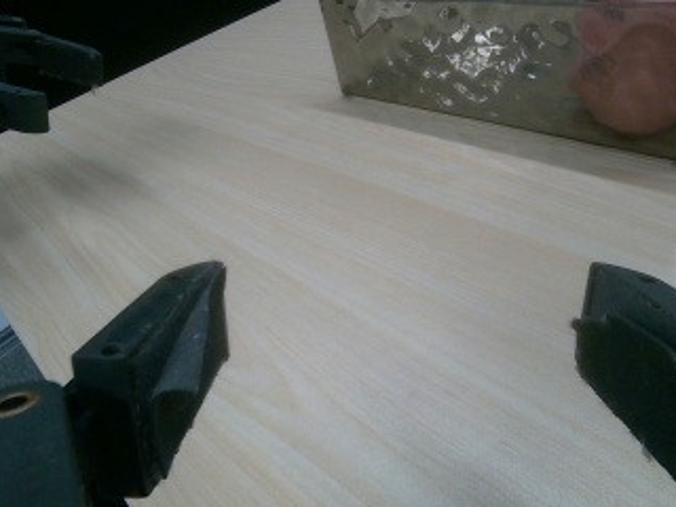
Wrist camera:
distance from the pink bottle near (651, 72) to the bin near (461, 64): 4.1 in
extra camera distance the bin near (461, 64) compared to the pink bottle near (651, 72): 2.8 in
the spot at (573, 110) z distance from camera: 9.7 in
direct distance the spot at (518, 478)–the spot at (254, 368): 4.3 in
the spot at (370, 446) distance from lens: 6.3 in
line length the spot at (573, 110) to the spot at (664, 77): 1.9 in
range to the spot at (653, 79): 8.2 in
